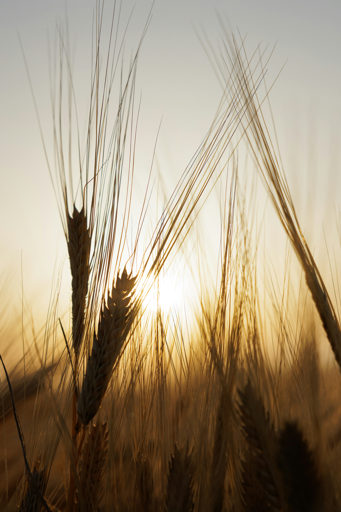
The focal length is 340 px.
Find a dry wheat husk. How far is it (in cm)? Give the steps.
Location: (106, 347)
Edges: (83, 425), (124, 267)
Apparent span = √((124 − 83)² + (425 − 267)²) = 163 px
Actual span ≈ 6.5 cm
Depth = focal length × actual span / apparent span = 340 × 6.5 / 163 = 13.6 cm
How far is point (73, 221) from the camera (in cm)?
15.8
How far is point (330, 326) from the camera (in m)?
0.135
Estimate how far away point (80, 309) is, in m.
0.144
